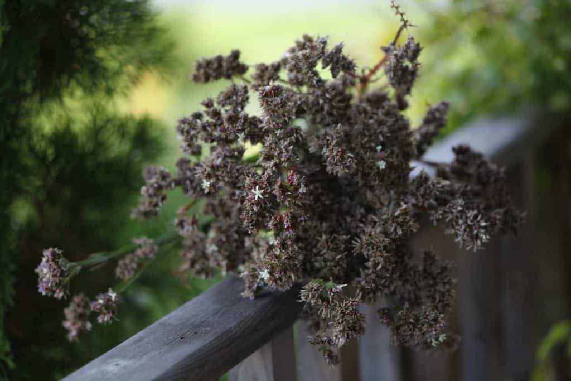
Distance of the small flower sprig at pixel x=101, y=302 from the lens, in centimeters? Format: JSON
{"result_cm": 49.1}
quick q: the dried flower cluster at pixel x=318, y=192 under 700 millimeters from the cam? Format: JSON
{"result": true}
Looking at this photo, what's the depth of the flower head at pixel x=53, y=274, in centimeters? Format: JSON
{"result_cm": 46.9}
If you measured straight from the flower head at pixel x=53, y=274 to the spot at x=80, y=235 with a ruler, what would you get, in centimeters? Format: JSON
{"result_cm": 18.2}
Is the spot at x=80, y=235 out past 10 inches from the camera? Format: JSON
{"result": true}
